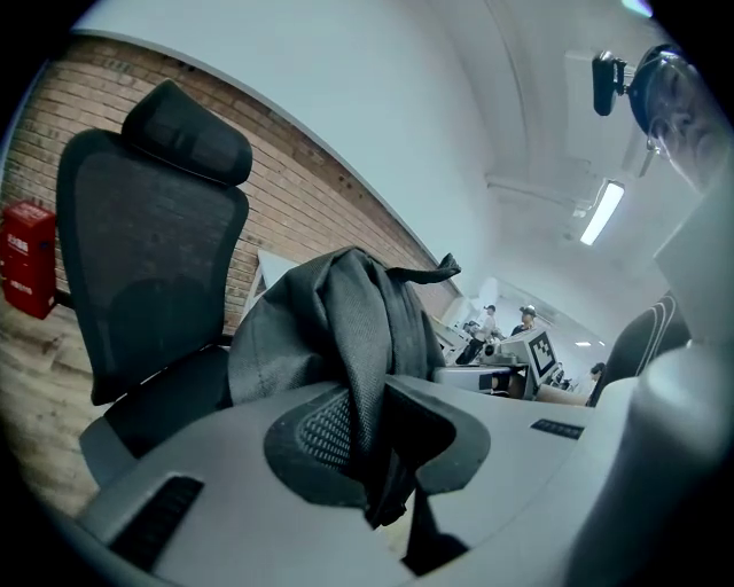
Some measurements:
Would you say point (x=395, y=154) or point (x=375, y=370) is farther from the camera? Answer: Point (x=395, y=154).
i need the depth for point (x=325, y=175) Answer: Approximately 92.0 centimetres.
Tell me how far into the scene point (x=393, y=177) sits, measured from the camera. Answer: Approximately 105.2 centimetres.
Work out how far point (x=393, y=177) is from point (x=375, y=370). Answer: Approximately 127.9 centimetres.
